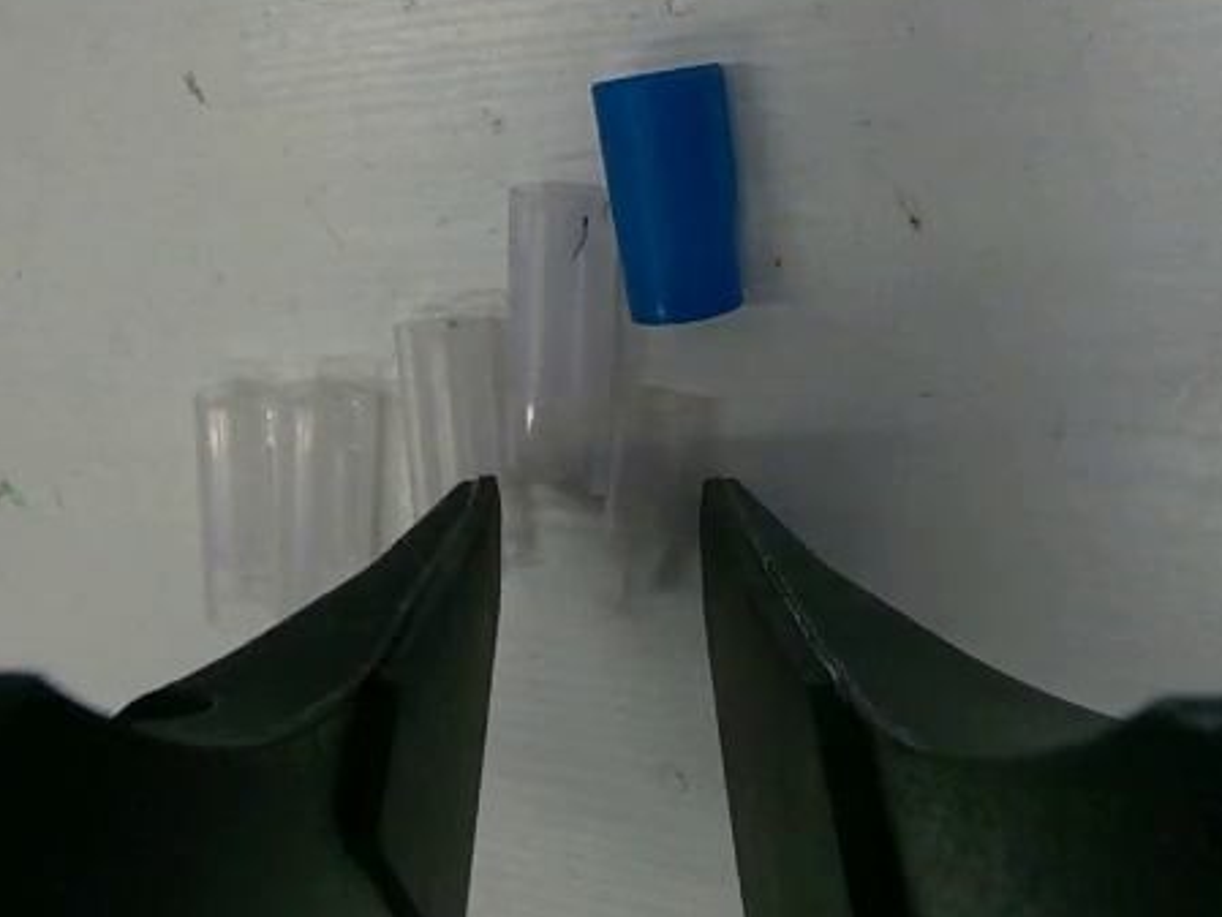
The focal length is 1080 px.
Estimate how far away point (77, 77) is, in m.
0.168
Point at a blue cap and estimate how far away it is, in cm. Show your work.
Position in the image: (662, 121)
Edge pixels: (657, 74), (692, 319)
Apparent size = sqrt((692 - 657)**2 + (319 - 74)**2) = 247 px
Real size ~ 3.0 cm
Depth = focal length * real size / apparent size = 1080 * 3.0 / 247 = 13.1 cm
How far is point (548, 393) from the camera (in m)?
0.155
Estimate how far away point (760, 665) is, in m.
0.083
